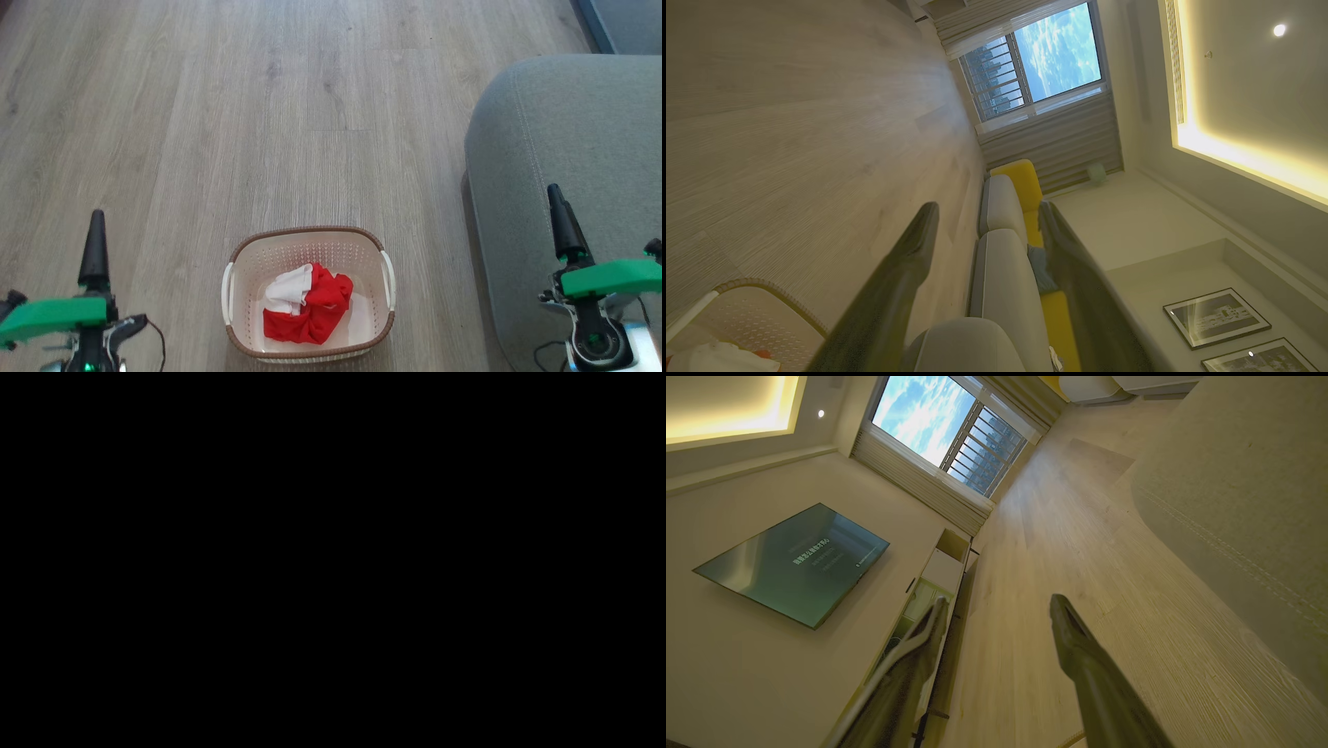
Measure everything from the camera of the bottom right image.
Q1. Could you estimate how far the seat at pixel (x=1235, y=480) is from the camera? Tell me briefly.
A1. 0.22 m, roughly.

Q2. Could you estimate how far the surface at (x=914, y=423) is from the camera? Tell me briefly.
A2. 3.36 m, roughly.

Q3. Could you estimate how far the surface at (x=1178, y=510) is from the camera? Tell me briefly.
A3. 0.28 m, roughly.

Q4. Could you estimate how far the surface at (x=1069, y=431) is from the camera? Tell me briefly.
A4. 2.26 m, roughly.

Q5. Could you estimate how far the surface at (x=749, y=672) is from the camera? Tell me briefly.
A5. 1.21 m, roughly.

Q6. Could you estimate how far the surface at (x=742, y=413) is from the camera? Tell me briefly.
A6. 2.06 m, roughly.

